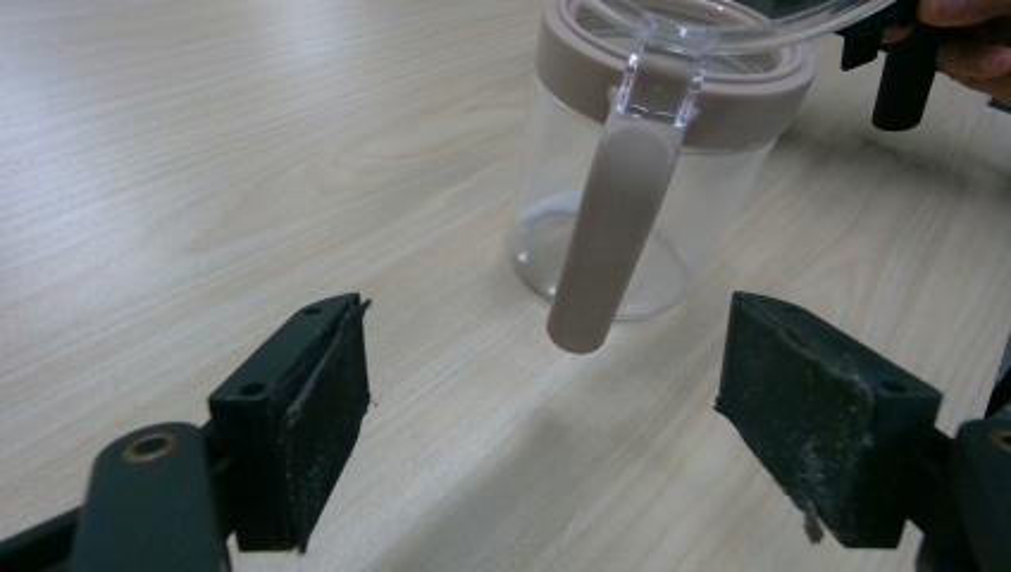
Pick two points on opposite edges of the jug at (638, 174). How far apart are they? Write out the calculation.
Physical size ≈ 7.3 cm
Edges: (525, 157), (747, 191)
Apparent size = √((747 - 525)² + (191 - 157)²) = 225 px
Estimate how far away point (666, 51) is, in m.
0.110
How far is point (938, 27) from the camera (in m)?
0.252
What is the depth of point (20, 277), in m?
0.175
